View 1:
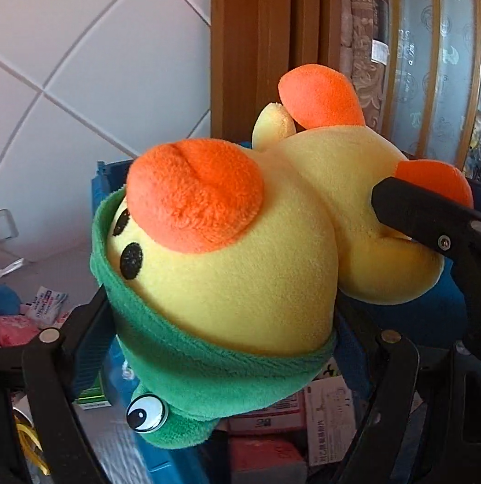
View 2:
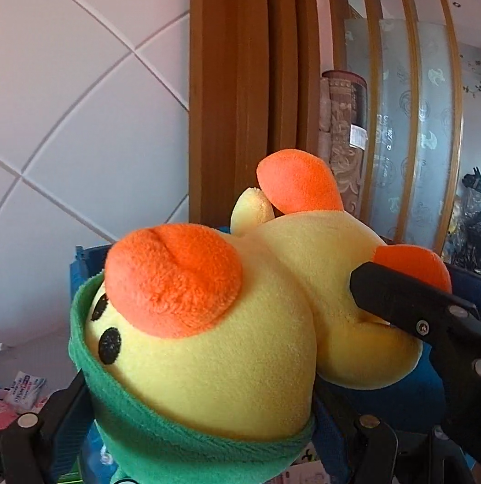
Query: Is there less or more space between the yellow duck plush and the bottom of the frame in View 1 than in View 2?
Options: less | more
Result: more
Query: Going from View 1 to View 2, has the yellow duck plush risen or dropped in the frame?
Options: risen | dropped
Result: dropped
